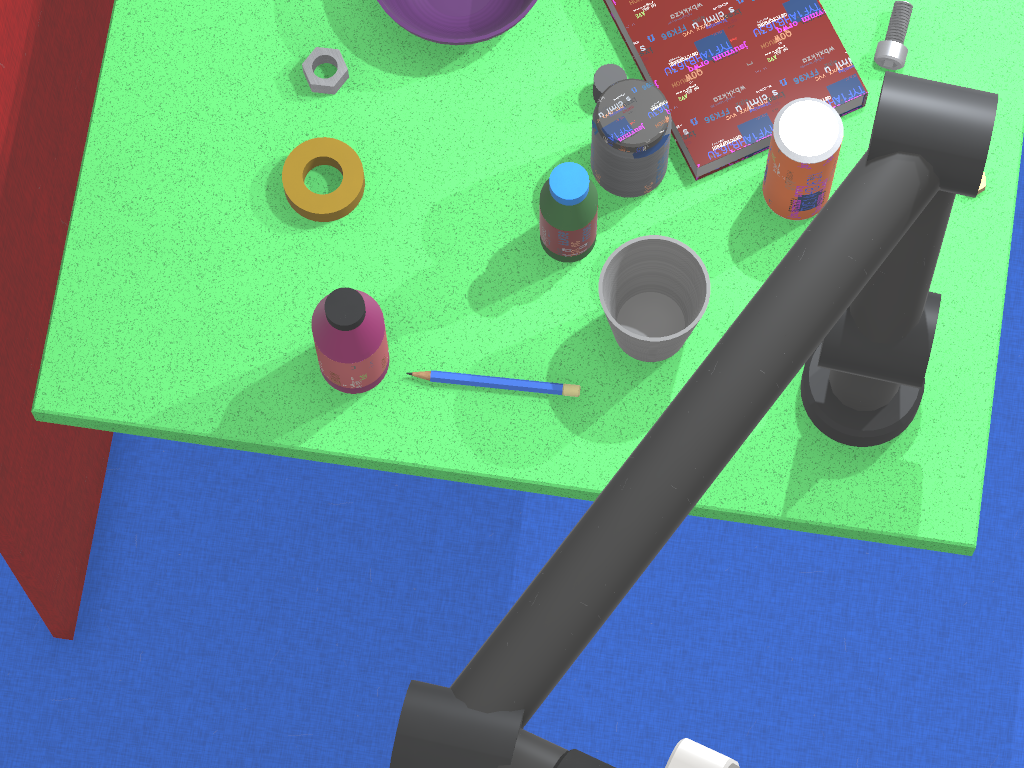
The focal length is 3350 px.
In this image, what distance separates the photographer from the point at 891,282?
2352mm

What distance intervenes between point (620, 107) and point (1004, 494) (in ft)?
3.330

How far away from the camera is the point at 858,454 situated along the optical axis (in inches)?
101.48

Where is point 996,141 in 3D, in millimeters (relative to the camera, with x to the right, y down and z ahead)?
(384, -192, 2652)

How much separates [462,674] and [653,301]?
51.2 centimetres

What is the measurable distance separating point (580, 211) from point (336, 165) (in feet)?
0.733

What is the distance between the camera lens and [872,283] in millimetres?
2364

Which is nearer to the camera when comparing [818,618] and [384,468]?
[384,468]

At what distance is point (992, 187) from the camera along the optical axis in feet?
8.664

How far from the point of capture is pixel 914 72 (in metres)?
2.670

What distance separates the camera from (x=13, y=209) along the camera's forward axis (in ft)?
9.149

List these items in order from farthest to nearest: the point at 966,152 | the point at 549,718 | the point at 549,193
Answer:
the point at 549,718, the point at 549,193, the point at 966,152

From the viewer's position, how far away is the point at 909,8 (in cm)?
266.8

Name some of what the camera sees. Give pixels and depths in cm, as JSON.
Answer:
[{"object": "bolt", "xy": [894, 38], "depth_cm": 265.8}, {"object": "pencil", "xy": [499, 382], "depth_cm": 258.8}]

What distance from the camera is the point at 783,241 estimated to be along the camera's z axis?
262.9 cm

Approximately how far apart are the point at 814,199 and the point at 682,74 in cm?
15.0

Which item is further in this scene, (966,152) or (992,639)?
(992,639)

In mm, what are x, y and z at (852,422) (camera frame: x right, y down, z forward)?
(259, 29, 2549)
